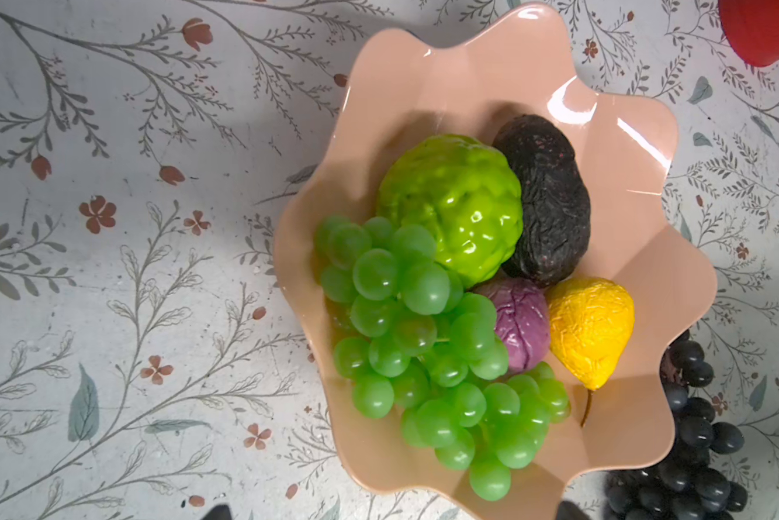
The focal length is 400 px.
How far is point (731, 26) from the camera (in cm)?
33.7
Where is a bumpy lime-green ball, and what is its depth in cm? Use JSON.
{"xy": [451, 184], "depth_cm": 17.6}
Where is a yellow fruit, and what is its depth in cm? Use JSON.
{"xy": [591, 303], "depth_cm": 21.7}
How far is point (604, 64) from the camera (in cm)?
30.2
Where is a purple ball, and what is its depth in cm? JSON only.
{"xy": [517, 298], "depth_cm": 20.7}
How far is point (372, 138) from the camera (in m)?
0.20
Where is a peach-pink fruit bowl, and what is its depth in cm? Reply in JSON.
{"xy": [419, 91], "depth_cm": 20.3}
